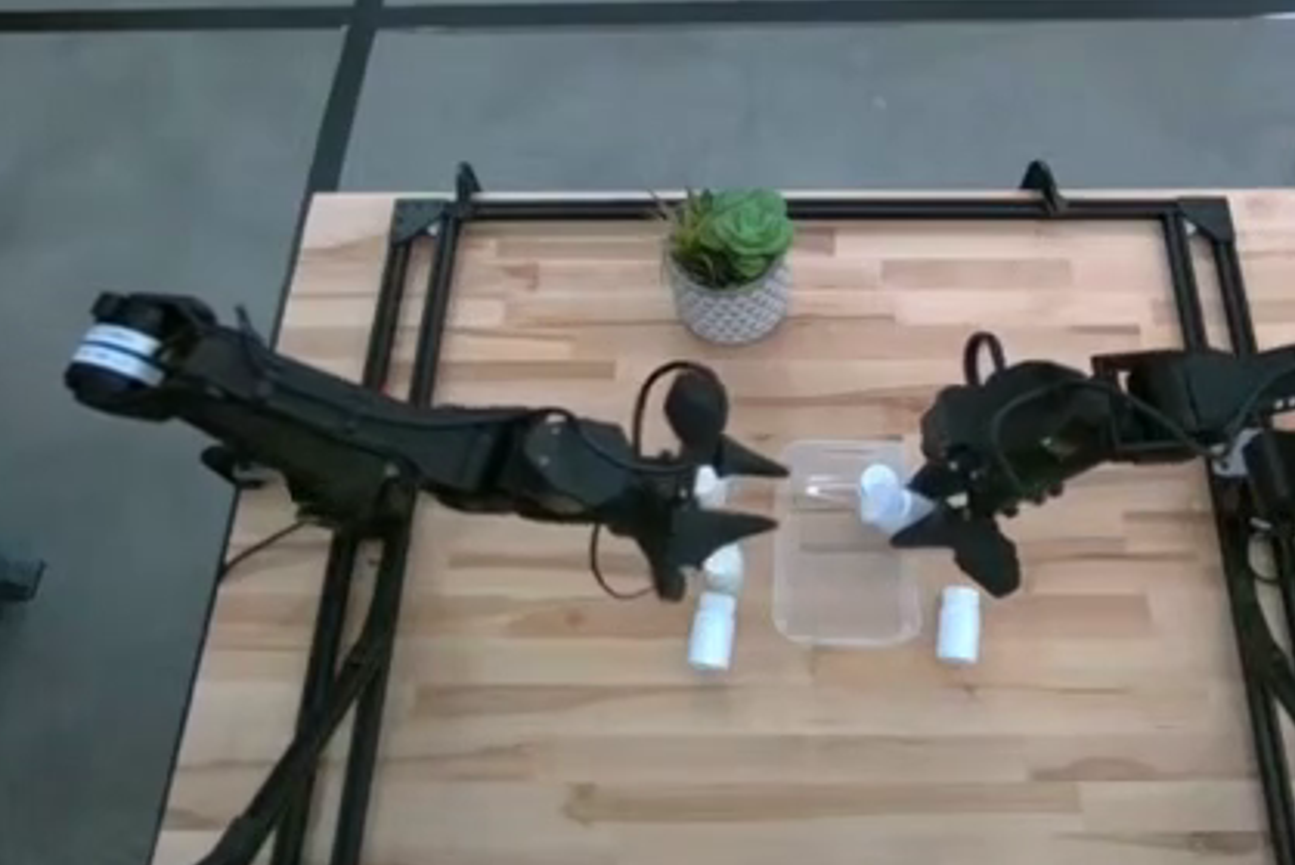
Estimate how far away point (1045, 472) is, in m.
0.76
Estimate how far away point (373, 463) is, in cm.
92.6
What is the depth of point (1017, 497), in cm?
77.6
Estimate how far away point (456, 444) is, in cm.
73.5
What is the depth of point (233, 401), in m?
0.68
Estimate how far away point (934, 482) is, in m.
0.84
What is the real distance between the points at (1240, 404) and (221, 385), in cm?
70.0
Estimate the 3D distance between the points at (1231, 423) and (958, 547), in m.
0.21
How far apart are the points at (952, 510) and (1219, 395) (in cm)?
21.7
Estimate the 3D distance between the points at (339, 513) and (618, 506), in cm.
31.1
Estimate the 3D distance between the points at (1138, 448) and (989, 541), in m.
0.13
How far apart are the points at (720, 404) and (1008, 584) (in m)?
0.26
